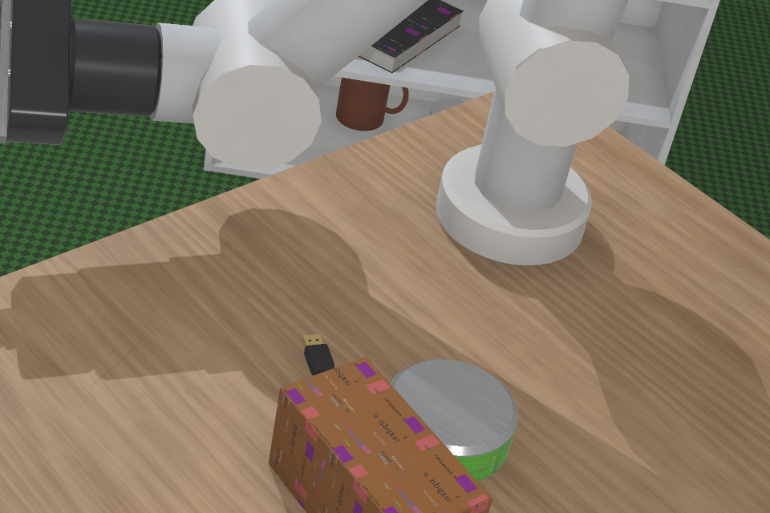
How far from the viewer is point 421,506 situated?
0.83 m

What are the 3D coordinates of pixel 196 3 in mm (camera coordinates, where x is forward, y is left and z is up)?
(2984, 375, 504)

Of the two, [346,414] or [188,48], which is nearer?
[346,414]

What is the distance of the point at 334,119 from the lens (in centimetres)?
272.3

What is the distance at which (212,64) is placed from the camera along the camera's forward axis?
102.4 cm

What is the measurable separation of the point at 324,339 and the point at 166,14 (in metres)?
2.02

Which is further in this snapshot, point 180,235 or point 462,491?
point 180,235

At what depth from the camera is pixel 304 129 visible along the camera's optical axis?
1.04 m

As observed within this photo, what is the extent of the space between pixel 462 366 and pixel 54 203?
5.203 ft

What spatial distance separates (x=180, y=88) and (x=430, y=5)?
159.9cm

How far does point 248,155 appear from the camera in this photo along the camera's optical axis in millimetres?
1053

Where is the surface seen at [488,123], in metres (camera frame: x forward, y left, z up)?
(1.107, -0.076, 0.098)

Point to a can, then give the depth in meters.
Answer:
[462, 410], 0.945 meters

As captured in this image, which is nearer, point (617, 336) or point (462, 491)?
point (462, 491)

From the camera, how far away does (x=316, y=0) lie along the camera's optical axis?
100.5 cm

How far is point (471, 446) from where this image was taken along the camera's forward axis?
0.92 m

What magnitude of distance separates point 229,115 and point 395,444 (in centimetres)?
28.5

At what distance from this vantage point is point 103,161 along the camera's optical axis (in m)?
2.54
